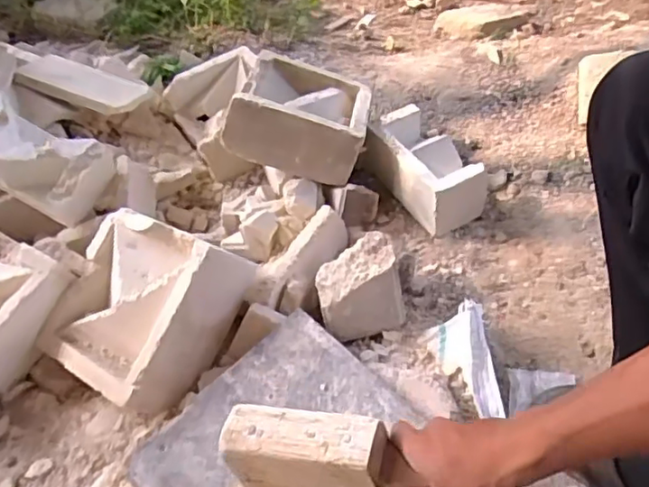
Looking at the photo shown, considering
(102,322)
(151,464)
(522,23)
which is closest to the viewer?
(151,464)

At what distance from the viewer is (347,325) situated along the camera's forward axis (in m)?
0.78

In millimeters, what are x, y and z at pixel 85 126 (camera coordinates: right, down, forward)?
(-417, -216, 1119)

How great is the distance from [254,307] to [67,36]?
97.4cm

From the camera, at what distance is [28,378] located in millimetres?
859

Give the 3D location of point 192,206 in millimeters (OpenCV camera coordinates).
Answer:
(-215, -69, 1050)

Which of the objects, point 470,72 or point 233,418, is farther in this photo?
point 470,72

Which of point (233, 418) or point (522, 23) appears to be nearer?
point (233, 418)

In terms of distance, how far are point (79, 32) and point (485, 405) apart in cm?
121.9

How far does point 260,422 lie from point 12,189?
57.0cm

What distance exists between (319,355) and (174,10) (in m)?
1.05

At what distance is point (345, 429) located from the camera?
21.19 inches

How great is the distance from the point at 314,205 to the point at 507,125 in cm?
39.6

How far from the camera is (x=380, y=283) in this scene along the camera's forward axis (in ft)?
2.58

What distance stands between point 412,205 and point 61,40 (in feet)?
3.20

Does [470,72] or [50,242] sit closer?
[50,242]

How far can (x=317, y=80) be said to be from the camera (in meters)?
0.99

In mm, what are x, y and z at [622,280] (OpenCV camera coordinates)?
(272, 35, 508)

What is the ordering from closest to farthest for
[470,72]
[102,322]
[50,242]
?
1. [102,322]
2. [50,242]
3. [470,72]

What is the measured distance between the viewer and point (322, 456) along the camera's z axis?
1.734ft

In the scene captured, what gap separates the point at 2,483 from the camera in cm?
77.1

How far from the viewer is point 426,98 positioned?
42.96 inches

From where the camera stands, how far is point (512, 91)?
110.9cm
